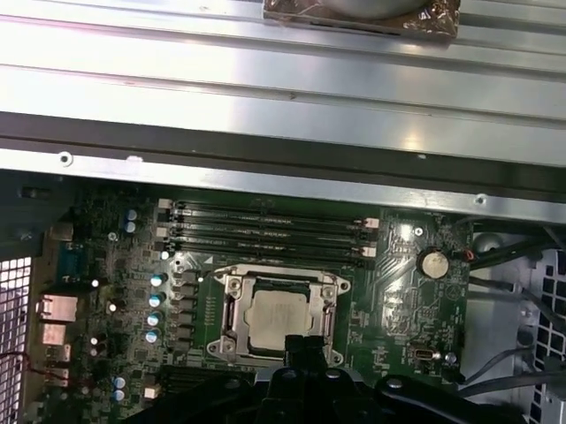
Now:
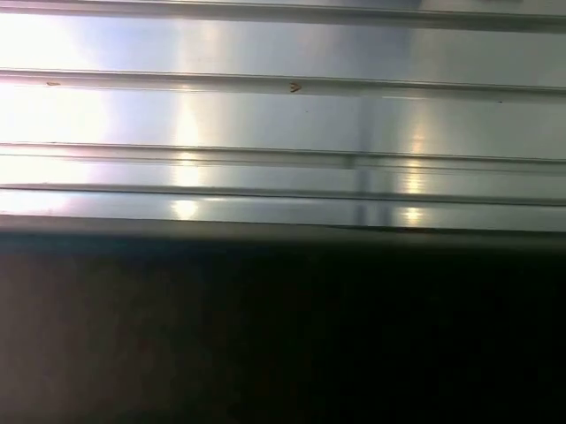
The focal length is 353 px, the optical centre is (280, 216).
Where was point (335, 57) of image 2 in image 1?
[320, 78]
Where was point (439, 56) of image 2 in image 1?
[389, 82]
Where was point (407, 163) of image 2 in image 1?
hidden
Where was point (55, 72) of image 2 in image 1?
[134, 76]
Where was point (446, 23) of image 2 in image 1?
[395, 60]
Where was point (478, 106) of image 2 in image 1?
[412, 116]
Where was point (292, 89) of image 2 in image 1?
[291, 97]
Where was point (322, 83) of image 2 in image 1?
[310, 95]
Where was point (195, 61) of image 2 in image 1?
[228, 75]
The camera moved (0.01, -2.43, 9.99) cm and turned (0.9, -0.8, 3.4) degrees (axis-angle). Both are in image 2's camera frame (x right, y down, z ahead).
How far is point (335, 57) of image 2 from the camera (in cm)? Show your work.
Match in image 1: (320, 78)
Lens distortion: small
Corrected for the turn = (320, 78) rotated by (-0.9, 0.8, -3.4) degrees = (317, 82)
Shift in y = 82 - 57 = 25 px
Pixels from centre = 82 - 216 = -134 px
Depth = (focal length × move down - pixels from centre × move ahead) / shift = (353 × (-2.43) - (-134) × 9.99) / 25 = (-857.79 - (-1338.66)) / 25 = 480.87 / 25 = 19.2 cm
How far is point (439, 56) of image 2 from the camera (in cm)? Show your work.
Match in image 1: (389, 82)
Lens distortion: small
Corrected for the turn = (389, 82) rotated by (-0.9, 0.8, -3.4) degrees = (386, 81)
Shift in x = 386 - 439 = -53 px
Pixels from centre = 386 - 280 = 106 px
Depth = (focal length × move right - pixels from centre × move ahead) / shift = (353 × 0.01 - 106 × 9.99) / (-53) = (3.53 - 1058.94) / (-53) = -1055.41 / (-53) = 19.9 cm
